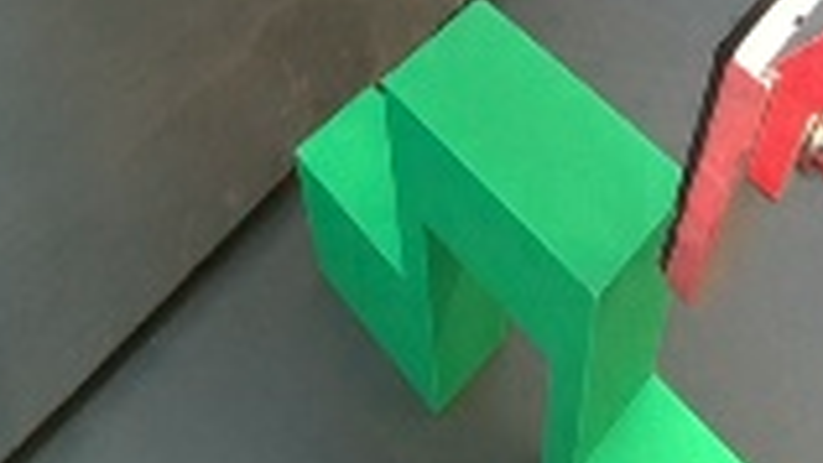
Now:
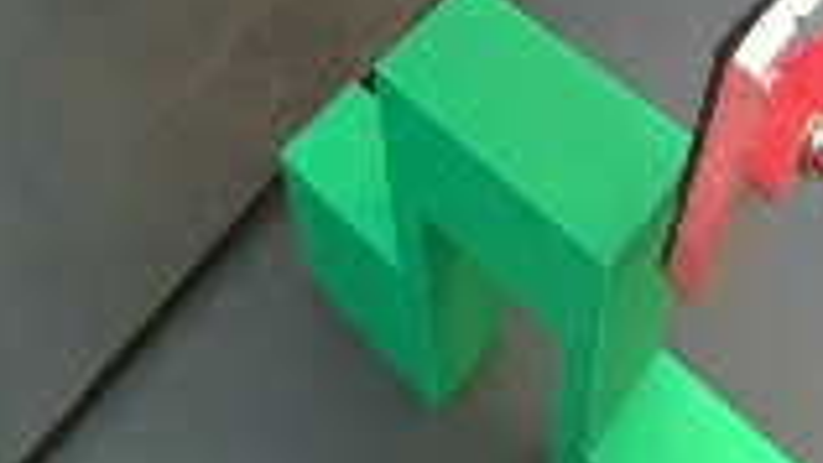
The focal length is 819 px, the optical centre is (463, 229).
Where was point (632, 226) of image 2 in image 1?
[622, 257]
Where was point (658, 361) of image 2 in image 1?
[650, 387]
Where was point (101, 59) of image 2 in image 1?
[128, 46]
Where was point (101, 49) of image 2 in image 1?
[129, 36]
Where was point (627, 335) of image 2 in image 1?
[617, 361]
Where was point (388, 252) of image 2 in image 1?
[393, 257]
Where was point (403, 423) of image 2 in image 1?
[403, 423]
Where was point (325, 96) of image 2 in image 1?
[344, 96]
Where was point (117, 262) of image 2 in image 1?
[135, 243]
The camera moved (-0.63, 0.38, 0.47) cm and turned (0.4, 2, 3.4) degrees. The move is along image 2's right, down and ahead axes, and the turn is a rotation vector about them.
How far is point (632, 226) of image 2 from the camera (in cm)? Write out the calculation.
Match in image 1: (622, 257)
Lens distortion: small
Corrected for the turn = (622, 257) rotated by (-0.4, -2, -3.4) degrees = (594, 254)
Parallax in x = 594 - 632 = -38 px
Pixels from centre = 594 - 463 = 131 px
Depth = (focal length * move right - pixels from centre * move ahead) / parallax = (819 * (-0.63) - 131 * 0.47) / (-38) = (-515.97 - 61.57) / (-38) = -577.54 / (-38) = 15.2 cm
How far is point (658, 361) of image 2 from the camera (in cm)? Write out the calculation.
Match in image 1: (650, 387)
Lens distortion: small, but non-square pixels can throw off triangulation
Depth: about 19.9 cm
